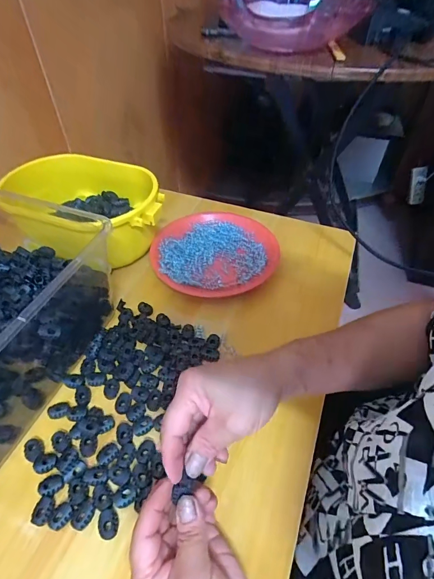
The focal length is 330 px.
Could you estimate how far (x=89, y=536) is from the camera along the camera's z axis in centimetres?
29.4

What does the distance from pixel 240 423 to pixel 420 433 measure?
0.388 ft

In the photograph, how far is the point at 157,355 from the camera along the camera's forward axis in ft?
1.31

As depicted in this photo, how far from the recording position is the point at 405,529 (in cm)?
19.5

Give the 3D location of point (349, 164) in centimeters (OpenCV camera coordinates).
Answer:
(53.6, -50.4, 134.8)

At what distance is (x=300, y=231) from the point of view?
57.8 centimetres

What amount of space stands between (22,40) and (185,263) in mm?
482

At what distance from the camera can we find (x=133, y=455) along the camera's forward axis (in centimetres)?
33.4

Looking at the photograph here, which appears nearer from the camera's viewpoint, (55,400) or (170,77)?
(55,400)

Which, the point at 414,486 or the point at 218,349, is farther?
the point at 218,349

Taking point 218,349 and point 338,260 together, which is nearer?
point 218,349

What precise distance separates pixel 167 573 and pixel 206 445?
88mm

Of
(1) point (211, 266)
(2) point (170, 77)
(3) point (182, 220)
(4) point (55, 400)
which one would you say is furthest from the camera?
(2) point (170, 77)

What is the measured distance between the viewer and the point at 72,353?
0.41 metres

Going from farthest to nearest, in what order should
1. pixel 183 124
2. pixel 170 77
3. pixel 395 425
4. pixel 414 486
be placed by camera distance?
pixel 183 124
pixel 170 77
pixel 395 425
pixel 414 486

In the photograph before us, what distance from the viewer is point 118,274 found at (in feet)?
1.72

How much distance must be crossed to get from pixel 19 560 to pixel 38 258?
31.6 centimetres

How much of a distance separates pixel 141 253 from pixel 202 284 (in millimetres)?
114

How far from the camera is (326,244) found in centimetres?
57.2

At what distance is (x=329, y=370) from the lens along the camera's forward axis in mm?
296

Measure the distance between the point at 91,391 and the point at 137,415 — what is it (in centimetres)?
6.7

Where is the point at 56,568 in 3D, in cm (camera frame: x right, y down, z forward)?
(-13.4, 23.3, 27.8)

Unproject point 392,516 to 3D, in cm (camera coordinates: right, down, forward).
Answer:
(10.8, 13.9, 20.4)
